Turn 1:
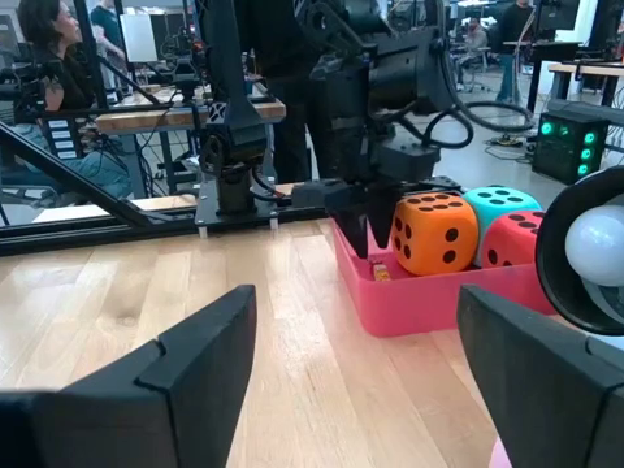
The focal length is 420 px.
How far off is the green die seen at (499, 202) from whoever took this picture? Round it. 48cm
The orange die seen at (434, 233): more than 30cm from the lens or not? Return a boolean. true
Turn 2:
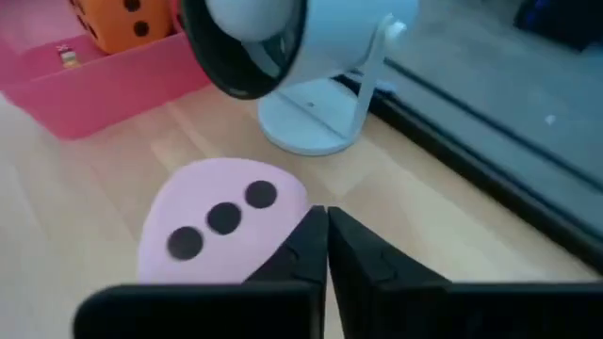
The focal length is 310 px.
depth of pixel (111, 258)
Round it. 21cm
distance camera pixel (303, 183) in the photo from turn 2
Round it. 26cm
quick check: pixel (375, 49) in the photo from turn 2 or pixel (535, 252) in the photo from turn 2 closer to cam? pixel (375, 49) in the photo from turn 2
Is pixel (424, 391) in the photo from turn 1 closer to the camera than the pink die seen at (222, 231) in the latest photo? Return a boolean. false
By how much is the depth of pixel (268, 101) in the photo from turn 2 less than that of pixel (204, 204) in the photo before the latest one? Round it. 38cm
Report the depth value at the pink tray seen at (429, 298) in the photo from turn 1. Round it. 39cm
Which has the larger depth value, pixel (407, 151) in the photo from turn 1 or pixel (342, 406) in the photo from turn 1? pixel (407, 151) in the photo from turn 1
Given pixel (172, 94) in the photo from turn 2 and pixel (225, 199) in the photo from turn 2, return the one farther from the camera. pixel (172, 94) in the photo from turn 2
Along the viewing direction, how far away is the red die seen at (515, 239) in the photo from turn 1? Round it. 41cm
